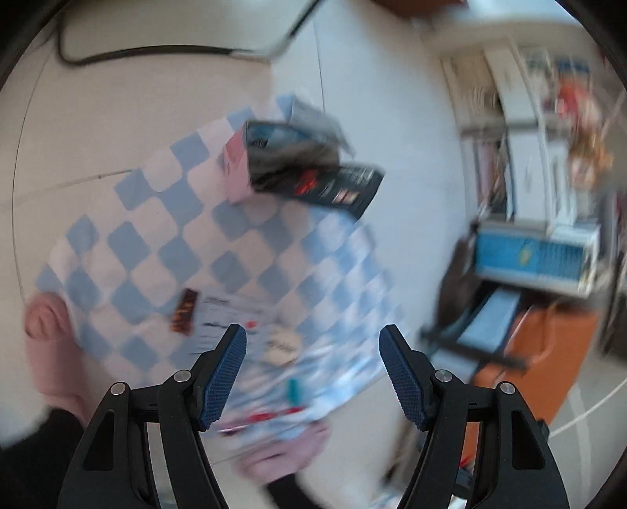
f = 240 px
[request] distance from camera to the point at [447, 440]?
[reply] 0.04 meters from the camera.
